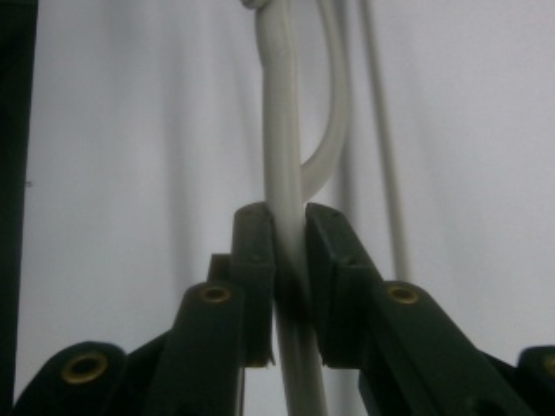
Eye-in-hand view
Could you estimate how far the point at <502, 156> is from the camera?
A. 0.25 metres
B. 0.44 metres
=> A.
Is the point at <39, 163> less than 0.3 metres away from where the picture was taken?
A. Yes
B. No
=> A.
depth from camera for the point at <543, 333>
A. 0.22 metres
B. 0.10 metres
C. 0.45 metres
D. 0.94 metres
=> A.
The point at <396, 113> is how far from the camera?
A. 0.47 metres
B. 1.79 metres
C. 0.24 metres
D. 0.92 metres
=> C.
